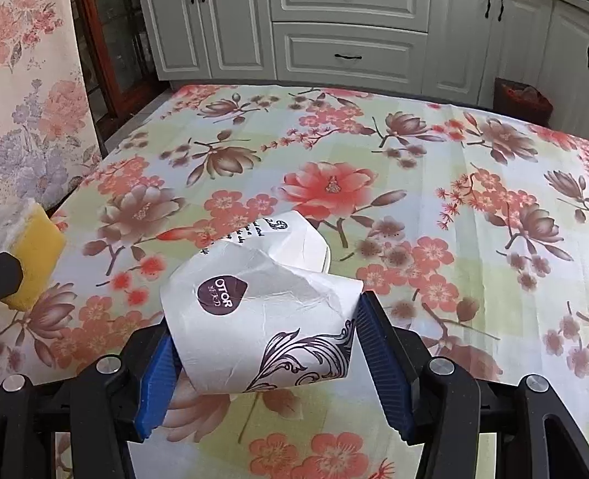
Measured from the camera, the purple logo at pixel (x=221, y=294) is 4 inches away.
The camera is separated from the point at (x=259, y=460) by 6 inches.
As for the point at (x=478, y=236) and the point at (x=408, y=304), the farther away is the point at (x=478, y=236).
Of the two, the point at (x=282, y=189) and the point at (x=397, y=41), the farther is the point at (x=397, y=41).
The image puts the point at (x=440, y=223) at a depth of 10 inches.
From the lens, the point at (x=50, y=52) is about 17 inches away.
